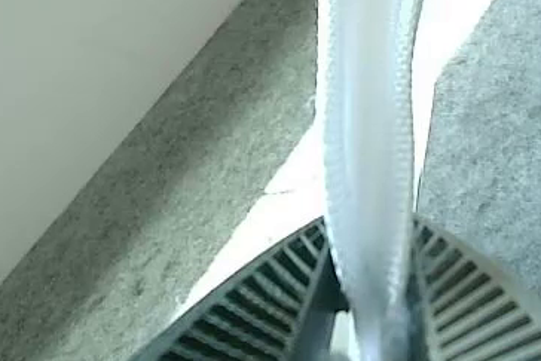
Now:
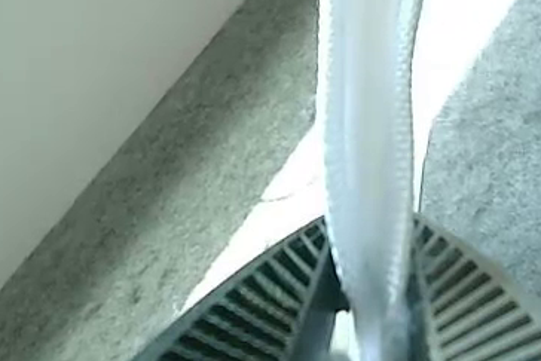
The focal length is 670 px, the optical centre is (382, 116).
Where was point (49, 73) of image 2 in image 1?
[53, 65]
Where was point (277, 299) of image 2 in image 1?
on the gripper
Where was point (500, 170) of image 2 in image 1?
[504, 164]
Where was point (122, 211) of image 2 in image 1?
[125, 204]
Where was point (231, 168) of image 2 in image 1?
[234, 161]
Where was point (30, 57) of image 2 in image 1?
[34, 49]
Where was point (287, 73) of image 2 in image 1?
[291, 66]
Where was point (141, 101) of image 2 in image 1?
[145, 94]
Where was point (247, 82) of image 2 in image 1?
[250, 75]
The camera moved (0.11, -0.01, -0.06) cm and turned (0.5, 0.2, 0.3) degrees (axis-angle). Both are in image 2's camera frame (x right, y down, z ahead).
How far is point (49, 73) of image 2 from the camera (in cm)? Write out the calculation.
Match in image 1: (53, 65)
Lens distortion: small
With the camera's turn undone = (53, 65) rotated by (-0.5, -0.2, -0.3) degrees = (50, 73)
Shift in x = 50 - 49 = 1 px, too small to triangulate
Estimated depth ≈ 47.5 cm
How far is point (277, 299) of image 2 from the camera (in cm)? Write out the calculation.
Match in image 1: it moves with the camera, so can't triangulate
Estimated depth ≈ 10.5 cm
